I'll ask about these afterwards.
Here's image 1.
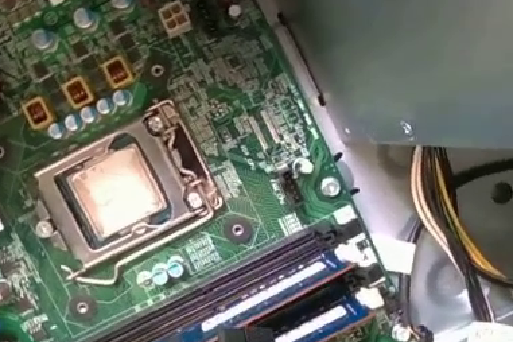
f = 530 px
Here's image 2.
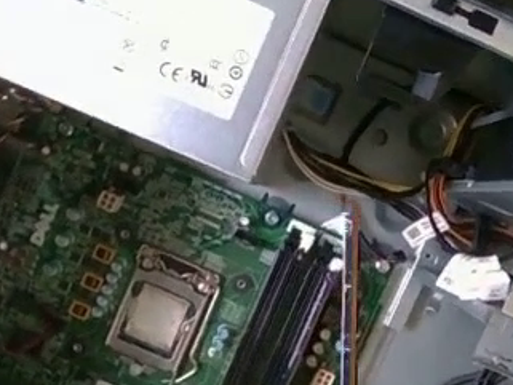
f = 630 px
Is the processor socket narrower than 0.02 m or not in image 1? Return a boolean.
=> False
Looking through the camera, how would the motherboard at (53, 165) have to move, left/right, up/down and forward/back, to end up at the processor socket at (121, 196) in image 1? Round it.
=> Right by 0.03 m, down by 0.01 m, forward by 0.00 m.
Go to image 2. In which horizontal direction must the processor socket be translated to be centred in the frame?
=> Right.
